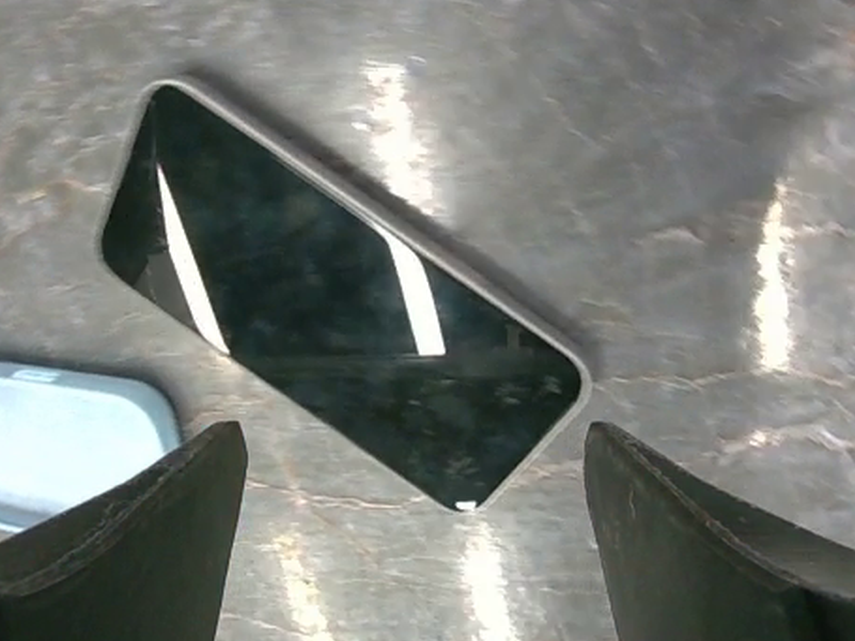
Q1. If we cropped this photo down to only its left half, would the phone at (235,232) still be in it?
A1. Yes

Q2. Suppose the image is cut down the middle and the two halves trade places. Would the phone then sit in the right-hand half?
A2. Yes

